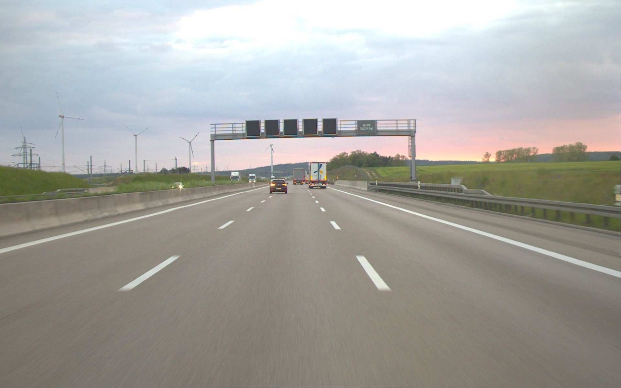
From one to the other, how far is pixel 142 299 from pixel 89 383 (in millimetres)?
5528

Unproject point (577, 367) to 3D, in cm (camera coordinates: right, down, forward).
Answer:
(219, 143, 901)

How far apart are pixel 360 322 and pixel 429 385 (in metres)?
3.45

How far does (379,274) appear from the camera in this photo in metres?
17.2

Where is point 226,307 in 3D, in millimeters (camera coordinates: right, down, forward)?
(-949, 1349, 12836)

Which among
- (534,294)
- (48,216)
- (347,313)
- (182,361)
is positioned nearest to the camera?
(182,361)

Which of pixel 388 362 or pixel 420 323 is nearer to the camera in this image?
pixel 388 362

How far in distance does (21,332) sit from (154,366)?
244cm

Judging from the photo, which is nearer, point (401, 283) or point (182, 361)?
point (182, 361)

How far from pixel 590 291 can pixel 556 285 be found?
82cm

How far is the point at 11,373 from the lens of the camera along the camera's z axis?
8435 millimetres

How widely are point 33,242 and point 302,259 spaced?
24.7 ft

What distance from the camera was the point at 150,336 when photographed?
10518 millimetres

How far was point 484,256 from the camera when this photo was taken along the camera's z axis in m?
21.4

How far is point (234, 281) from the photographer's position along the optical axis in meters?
16.1

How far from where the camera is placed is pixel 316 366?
889 cm

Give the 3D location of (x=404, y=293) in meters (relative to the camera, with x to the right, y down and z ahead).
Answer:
(1.26, 1.34, 14.56)

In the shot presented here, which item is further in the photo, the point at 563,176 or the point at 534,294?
the point at 563,176

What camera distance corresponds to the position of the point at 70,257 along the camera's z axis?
2036cm

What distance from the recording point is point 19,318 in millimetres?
11719

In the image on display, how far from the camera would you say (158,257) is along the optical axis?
67.2 ft

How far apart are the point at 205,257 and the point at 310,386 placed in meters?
12.7

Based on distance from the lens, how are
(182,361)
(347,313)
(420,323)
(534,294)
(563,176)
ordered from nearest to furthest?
(182,361) → (420,323) → (347,313) → (534,294) → (563,176)
